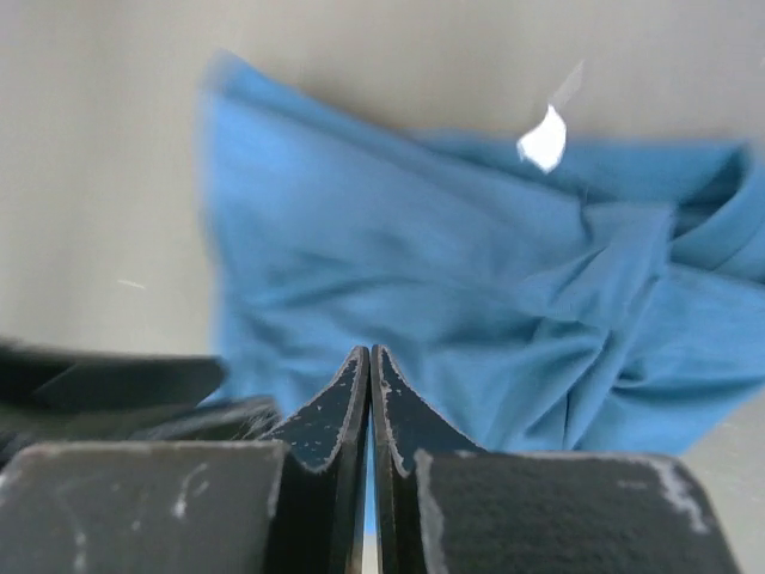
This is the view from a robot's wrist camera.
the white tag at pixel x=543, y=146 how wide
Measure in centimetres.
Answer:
2.2 cm
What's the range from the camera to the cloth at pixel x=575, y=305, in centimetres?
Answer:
19.4 cm
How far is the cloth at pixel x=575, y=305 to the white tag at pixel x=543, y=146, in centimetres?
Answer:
7.9 cm
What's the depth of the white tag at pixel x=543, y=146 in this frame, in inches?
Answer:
8.7 in
